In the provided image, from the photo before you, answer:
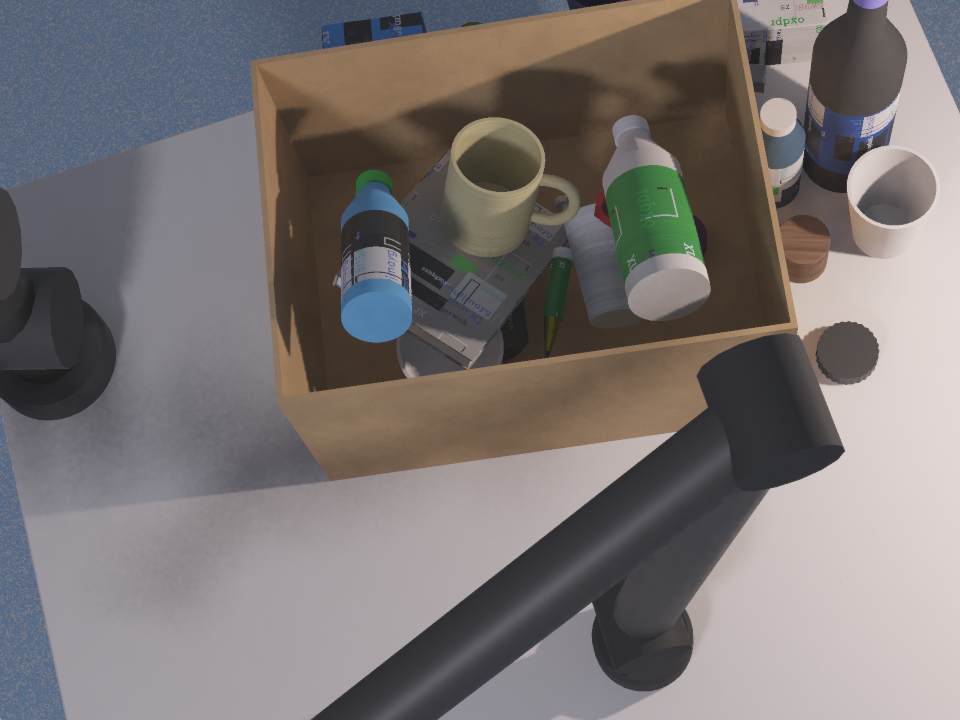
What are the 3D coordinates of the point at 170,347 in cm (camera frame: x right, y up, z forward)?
(-28.2, 1.1, 167.9)

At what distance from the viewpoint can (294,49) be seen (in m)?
2.579

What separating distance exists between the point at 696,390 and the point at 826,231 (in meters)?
0.208

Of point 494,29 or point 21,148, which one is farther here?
point 21,148

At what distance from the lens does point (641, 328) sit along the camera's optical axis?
163.2cm

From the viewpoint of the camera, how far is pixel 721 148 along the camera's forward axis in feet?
5.515

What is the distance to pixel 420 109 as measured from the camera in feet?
5.312

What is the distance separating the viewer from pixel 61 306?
5.128 ft

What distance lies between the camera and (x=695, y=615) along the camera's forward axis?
5.066 feet

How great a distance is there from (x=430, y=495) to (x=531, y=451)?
0.096 metres

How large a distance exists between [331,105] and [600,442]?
0.374 meters

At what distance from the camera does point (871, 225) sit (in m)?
1.549

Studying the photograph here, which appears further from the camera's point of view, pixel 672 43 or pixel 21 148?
pixel 21 148

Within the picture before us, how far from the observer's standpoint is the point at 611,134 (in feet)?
5.571

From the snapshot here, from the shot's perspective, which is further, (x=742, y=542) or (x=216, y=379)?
(x=216, y=379)

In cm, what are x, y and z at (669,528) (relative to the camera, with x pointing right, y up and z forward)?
(10.8, -9.6, 104.9)

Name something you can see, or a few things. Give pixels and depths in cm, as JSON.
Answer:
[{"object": "bottle", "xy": [375, 262], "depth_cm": 143.0}, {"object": "cup", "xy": [890, 199], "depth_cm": 163.5}]

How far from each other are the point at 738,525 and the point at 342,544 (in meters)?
0.525
